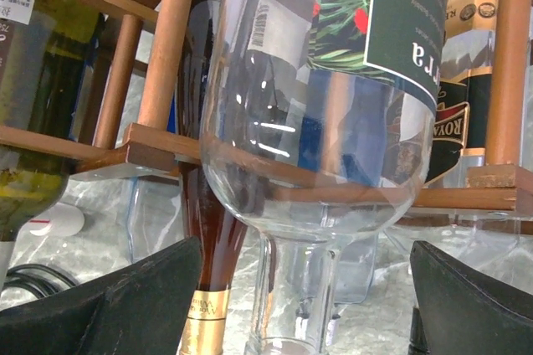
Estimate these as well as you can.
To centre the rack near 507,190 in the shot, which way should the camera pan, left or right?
right
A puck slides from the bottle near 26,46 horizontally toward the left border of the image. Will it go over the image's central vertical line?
no
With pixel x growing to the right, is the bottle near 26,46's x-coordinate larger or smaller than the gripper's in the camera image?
smaller
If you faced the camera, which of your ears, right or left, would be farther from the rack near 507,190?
right
